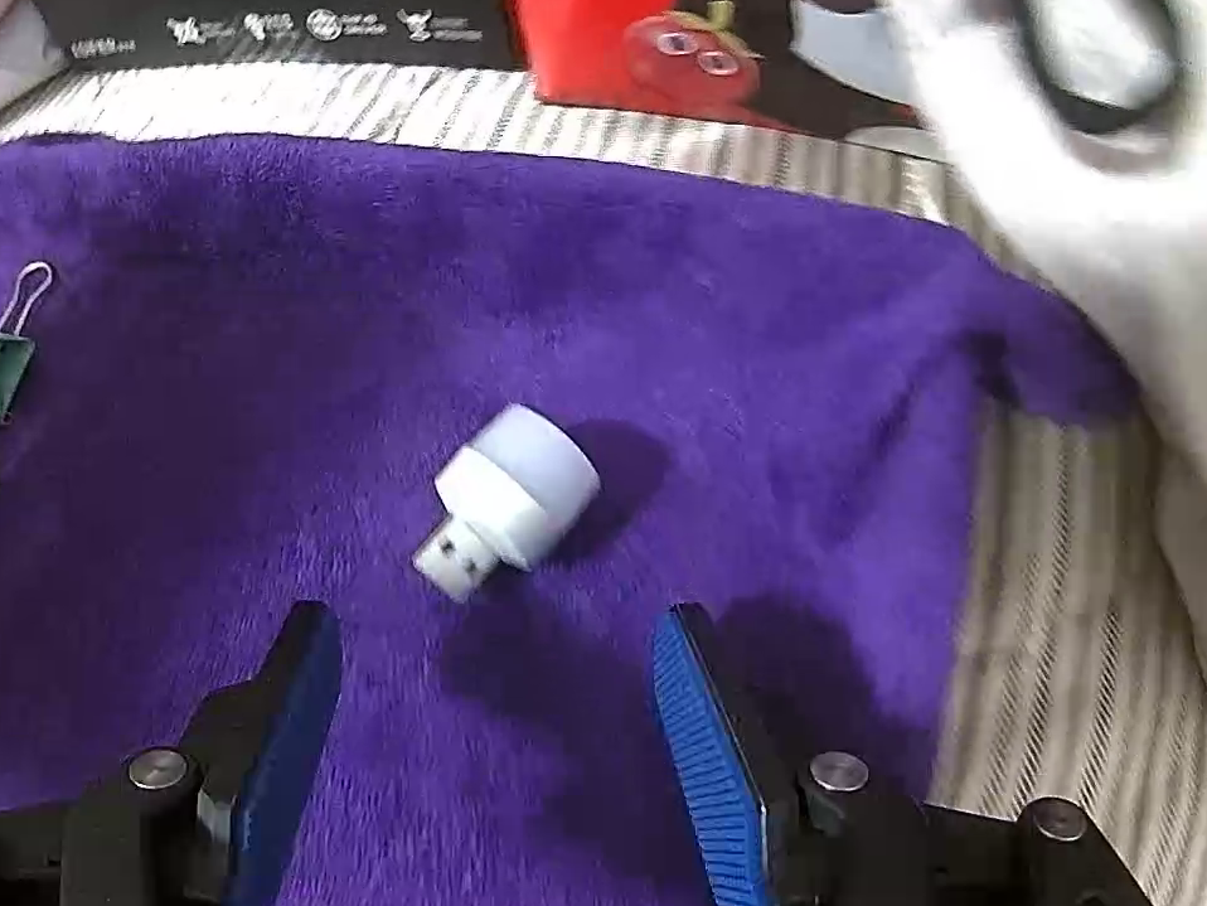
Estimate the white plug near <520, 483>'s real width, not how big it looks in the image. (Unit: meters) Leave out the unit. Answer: 0.024
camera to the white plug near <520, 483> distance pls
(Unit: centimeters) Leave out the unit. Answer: 13.3
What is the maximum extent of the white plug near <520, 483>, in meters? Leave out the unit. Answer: 0.036
